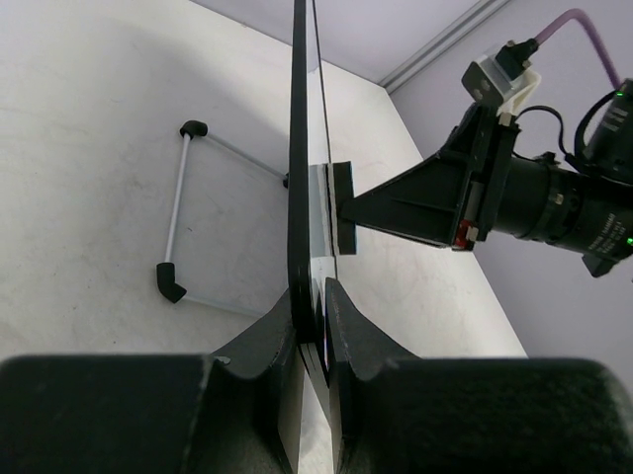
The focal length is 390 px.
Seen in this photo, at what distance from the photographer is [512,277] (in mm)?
743

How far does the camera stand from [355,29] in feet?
2.033

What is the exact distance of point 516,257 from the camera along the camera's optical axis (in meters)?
0.737

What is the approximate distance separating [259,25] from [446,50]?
43.3 cm

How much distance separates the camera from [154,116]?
307 mm

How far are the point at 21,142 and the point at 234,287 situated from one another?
0.519ft

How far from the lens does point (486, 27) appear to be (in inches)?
28.08

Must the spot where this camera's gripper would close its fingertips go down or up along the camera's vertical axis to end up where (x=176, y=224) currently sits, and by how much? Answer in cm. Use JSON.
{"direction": "up", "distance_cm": 2.4}

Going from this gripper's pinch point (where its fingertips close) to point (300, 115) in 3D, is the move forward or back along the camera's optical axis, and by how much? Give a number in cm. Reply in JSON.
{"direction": "back", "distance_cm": 2.1}

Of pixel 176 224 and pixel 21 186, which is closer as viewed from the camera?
pixel 21 186

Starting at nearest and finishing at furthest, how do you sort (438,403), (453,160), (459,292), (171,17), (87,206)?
(438,403) → (87,206) → (453,160) → (171,17) → (459,292)

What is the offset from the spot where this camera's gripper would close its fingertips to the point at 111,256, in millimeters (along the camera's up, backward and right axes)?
(3, -76, -120)

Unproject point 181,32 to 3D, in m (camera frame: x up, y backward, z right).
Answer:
(0.211, -0.395, -0.139)

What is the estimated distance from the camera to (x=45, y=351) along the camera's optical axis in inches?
7.07

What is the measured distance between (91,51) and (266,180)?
174 millimetres

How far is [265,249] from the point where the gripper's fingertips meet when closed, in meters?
0.178

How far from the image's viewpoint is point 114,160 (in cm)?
25.9

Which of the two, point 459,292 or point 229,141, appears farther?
point 459,292

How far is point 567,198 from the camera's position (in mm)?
248

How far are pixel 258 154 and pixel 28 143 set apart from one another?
19.7cm

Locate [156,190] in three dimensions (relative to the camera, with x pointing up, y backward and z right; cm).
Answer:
(3.2, -27.3, -11.4)

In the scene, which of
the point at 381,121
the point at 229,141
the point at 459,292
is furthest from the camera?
the point at 381,121

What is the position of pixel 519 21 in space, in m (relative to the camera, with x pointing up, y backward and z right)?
(0.388, -0.681, 0.378)

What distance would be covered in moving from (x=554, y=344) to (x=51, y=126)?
2.763 feet

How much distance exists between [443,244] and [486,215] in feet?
0.113

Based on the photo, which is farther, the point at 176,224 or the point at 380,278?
the point at 380,278

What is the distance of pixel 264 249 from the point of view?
322mm
